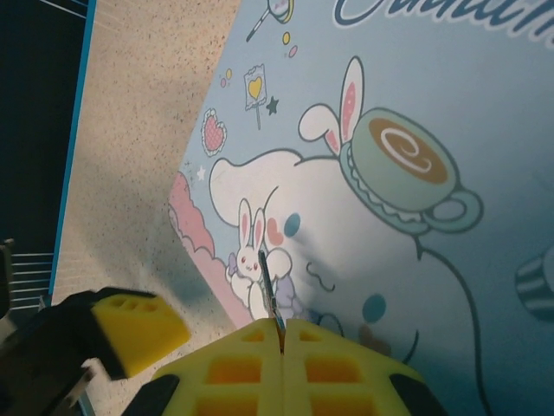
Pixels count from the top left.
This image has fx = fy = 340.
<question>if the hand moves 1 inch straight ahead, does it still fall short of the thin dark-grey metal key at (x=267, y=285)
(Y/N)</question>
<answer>N.</answer>
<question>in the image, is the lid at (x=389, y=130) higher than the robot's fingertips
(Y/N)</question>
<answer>Y.</answer>
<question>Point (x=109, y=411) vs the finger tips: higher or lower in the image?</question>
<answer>In the image, point (x=109, y=411) appears lower than the finger tips.</answer>
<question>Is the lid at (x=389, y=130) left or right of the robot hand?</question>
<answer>Right, I think.</answer>
